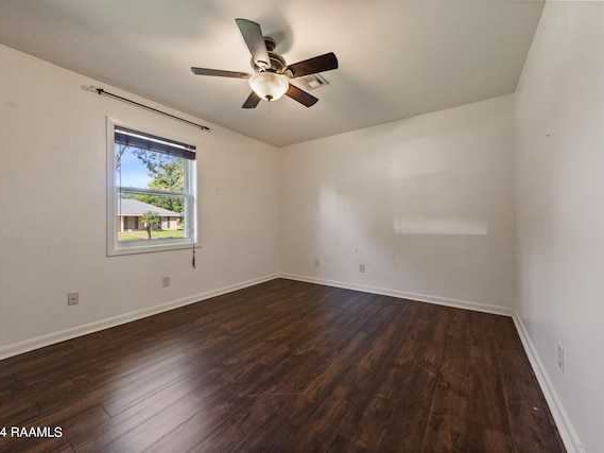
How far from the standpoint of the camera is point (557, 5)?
1.33 meters

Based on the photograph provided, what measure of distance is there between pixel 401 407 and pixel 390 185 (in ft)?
9.03

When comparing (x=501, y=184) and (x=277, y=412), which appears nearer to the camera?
(x=277, y=412)

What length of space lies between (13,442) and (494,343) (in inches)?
129

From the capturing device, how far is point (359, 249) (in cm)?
374

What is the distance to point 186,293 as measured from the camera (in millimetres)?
3222

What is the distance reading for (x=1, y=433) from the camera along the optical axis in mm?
1286

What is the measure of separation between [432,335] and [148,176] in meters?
3.58

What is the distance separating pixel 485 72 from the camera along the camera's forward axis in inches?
87.5

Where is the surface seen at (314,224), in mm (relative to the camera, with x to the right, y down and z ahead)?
(240, -35, 4272)

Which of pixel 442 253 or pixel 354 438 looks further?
pixel 442 253

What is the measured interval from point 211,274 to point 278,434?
8.58 feet

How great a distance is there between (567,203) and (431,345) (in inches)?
58.2

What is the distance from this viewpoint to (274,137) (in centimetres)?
408

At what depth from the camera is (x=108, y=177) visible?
8.37 feet

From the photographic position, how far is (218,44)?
1.93 m

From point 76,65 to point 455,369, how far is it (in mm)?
4117

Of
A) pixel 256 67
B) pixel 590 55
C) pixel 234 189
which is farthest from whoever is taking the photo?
pixel 234 189

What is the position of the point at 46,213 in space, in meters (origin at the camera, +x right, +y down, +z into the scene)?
(-2.28, -0.11, 2.20)

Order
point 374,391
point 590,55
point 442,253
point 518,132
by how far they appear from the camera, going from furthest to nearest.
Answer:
1. point 442,253
2. point 518,132
3. point 374,391
4. point 590,55

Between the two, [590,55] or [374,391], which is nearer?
[590,55]

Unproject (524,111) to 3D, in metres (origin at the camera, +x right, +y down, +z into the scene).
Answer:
(2.04, -1.04, 2.12)

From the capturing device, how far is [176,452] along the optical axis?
3.79ft
